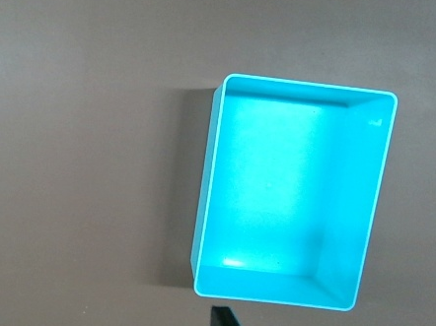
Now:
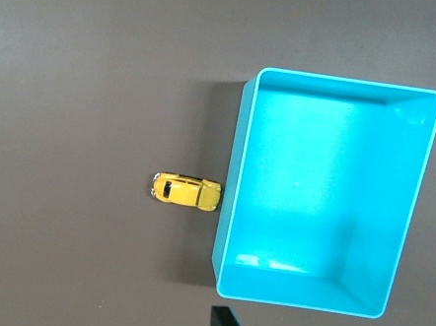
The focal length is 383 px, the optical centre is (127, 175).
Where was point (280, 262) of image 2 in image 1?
[256, 261]
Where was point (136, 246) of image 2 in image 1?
[117, 251]
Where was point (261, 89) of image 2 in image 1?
[228, 94]
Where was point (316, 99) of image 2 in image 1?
[283, 104]
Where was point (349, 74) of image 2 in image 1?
[313, 79]
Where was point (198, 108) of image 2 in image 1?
[172, 115]
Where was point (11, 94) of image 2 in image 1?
out of view
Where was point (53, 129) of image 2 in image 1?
[33, 139]
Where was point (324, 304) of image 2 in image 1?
[297, 299]
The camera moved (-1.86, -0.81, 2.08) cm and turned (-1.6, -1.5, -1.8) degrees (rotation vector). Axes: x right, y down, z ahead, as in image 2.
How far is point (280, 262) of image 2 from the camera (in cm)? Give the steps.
Match in image 1: (256, 261)
Lens distortion: small
Corrected for the turn = (256, 261) rotated by (1.6, 1.5, 1.8) degrees = (264, 255)
Shift in x = 264 - 280 = -16 px
Pixels from centre = 264 - 127 = 137 px
Depth = (focal length * move right - pixels from centre * move ahead) / shift = (383 * (-1.86) - 137 * 2.08) / (-16) = (-712.38 - 284.96) / (-16) = -997.34 / (-16) = 62.3 cm
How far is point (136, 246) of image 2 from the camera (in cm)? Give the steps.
Match in image 1: (117, 251)
Lens distortion: small
Corrected for the turn = (117, 251) rotated by (1.6, 1.5, 1.8) degrees = (125, 240)
Shift in x = 125 - 136 = -11 px
Pixels from centre = 125 - 127 = -2 px
Depth = (focal length * move right - pixels from centre * move ahead) / shift = (383 * (-1.86) - (-2) * 2.08) / (-11) = (-712.38 - (-4.16)) / (-11) = -708.22 / (-11) = 64.4 cm
